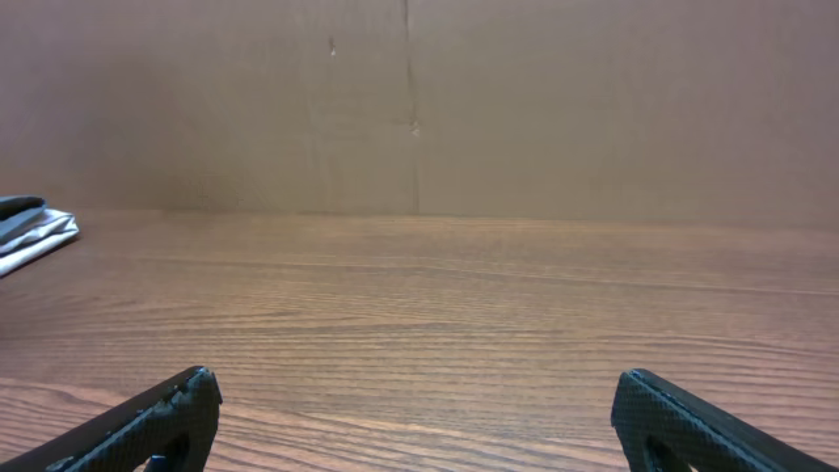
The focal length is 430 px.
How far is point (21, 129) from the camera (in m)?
0.678
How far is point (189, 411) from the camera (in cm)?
8.3
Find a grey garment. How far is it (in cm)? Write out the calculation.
Position in the image: (21, 209)
Opposite edges: (22, 196), (22, 234)
Size in the image = 234 - 196 = 38 px
Physical size ≈ 5.2 cm
Distance from the camera = focal length × physical size / size in the image = 430 × 5.2 / 38 = 58.8 cm
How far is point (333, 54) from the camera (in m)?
0.556
